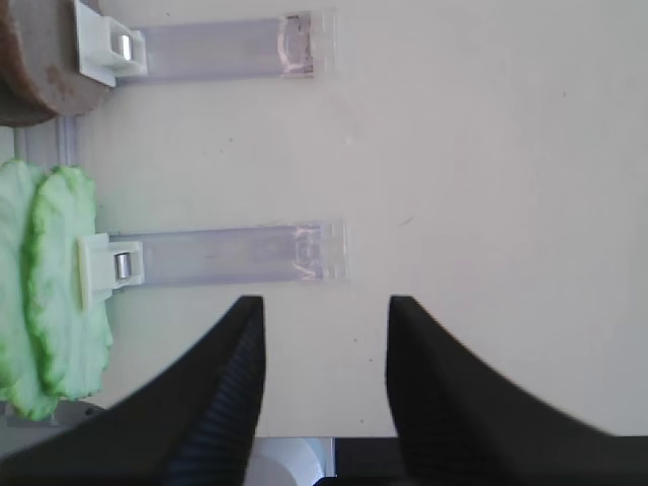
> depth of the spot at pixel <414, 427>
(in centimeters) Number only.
9.5
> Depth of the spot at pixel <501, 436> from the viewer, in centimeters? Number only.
6.2
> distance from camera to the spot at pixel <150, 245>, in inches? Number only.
12.1
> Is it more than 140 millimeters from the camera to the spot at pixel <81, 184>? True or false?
True.
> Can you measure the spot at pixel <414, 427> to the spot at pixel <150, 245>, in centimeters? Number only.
24.8
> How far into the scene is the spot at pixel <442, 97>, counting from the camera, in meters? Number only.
0.295
